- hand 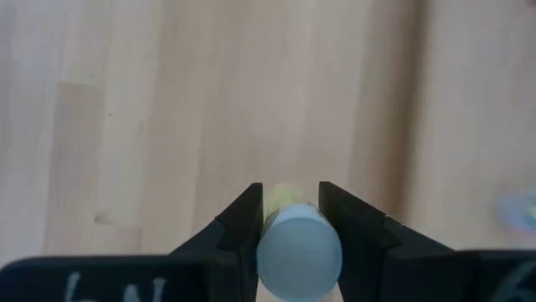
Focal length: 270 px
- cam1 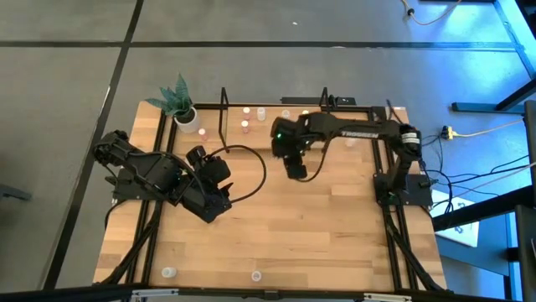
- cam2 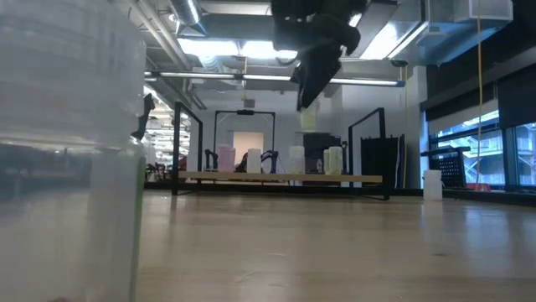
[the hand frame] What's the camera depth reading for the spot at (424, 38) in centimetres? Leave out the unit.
20.9
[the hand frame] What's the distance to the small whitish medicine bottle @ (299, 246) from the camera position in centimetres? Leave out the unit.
7.5
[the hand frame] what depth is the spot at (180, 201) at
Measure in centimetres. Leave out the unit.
25.6
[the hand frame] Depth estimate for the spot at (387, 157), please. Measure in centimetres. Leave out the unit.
24.7
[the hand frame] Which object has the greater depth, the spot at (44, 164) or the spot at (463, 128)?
spot at (44, 164)
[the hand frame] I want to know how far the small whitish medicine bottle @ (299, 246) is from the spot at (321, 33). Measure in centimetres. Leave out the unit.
22.1
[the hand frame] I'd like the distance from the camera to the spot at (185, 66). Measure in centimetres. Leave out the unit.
25.3
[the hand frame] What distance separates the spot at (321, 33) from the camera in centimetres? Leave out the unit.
24.7
